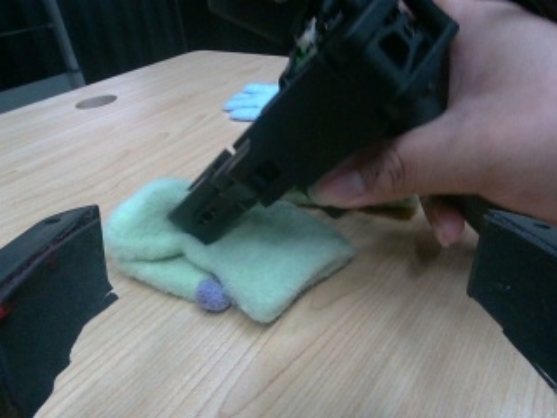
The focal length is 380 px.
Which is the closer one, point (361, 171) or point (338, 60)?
point (338, 60)

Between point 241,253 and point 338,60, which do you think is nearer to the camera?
point 338,60

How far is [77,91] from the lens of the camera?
1.622ft

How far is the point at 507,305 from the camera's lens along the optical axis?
0.077 m

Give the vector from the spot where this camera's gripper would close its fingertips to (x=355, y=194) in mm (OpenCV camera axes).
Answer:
(26, -13, 26)

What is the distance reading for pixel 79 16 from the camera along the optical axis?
1.386 m

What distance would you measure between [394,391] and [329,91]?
104 millimetres

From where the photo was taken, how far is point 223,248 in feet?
0.574

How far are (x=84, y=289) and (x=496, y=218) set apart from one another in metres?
0.089

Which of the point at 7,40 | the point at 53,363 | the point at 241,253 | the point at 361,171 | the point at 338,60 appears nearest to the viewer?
the point at 53,363

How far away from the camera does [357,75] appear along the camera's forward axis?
0.358 ft

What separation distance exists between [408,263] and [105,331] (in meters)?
0.144

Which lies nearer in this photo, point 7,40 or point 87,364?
point 87,364

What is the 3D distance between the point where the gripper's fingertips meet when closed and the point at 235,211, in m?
0.052

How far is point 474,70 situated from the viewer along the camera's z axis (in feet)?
0.429

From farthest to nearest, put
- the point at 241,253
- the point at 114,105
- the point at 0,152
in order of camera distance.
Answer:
the point at 114,105 > the point at 0,152 > the point at 241,253

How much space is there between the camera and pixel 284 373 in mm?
142

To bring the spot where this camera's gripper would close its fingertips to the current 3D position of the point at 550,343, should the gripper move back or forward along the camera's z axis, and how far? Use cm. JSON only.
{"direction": "back", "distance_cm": 4.5}

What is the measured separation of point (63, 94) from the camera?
19.06 inches

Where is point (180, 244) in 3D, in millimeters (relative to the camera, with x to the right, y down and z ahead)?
(-47, 17, 178)

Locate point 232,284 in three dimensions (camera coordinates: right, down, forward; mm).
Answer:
(-20, 33, 162)

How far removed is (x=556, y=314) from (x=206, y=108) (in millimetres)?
368

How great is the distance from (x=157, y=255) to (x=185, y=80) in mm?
376

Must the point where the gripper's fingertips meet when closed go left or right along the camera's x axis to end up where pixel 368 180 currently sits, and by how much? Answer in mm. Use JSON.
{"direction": "right", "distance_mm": 30}

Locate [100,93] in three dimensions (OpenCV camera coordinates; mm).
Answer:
(-235, -152, 480)

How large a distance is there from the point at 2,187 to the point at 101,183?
8.4 centimetres

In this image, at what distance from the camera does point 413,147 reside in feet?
0.432
